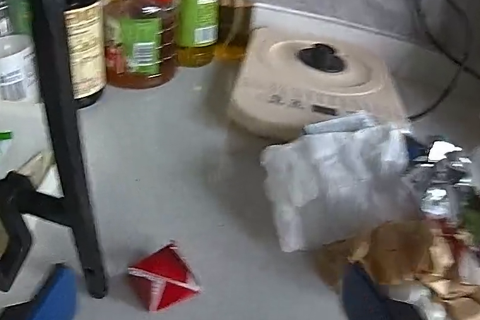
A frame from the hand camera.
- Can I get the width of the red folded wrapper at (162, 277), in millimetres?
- 36 mm
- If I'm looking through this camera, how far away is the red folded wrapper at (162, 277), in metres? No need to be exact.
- About 0.22 m from the camera.
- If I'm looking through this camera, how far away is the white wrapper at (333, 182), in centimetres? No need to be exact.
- Maybe 24 cm.
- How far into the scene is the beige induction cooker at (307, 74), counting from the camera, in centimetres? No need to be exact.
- Approximately 39 cm.
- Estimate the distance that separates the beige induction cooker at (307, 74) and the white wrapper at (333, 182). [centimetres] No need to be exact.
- Straight line: 18 cm.
